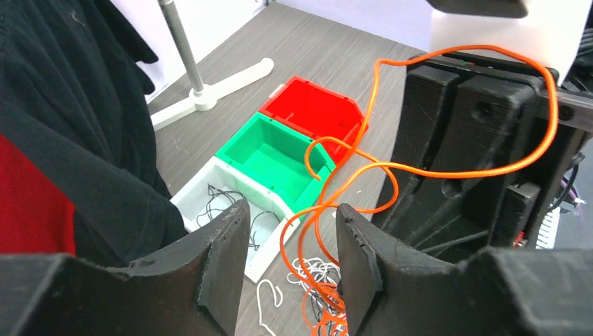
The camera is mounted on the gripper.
Depth comparison of the surface at (x=443, y=80) and the surface at (x=275, y=168): the farther is the surface at (x=275, y=168).
In this image, the depth of the surface at (x=433, y=96) is roughly 13.0 cm.
The scene depth at the surface at (x=542, y=125) is 11.9 cm.
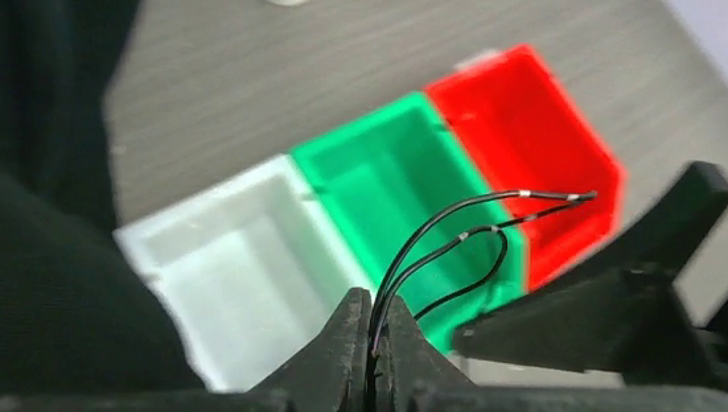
Depth comparison of the surface at (x=132, y=237) and the surface at (x=131, y=140): the farther is the surface at (x=131, y=140).
In this image, the depth of the surface at (x=130, y=77) is roughly 47.1 cm.
The scene depth at the surface at (x=301, y=209) is 38.9 cm.
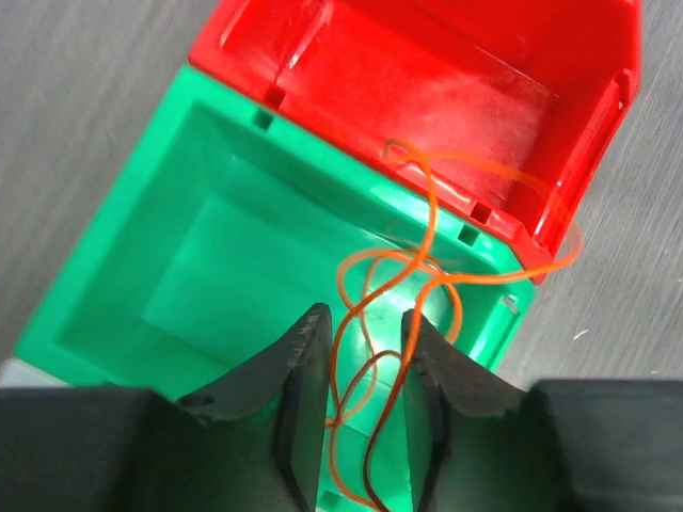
Depth comparison of the surface at (x=652, y=158) and the surface at (x=619, y=436): the farther is the surface at (x=652, y=158).
In this image, the depth of the surface at (x=678, y=132) is roughly 26.1 cm.
The scene depth at the surface at (x=13, y=150) is 24.4 cm.
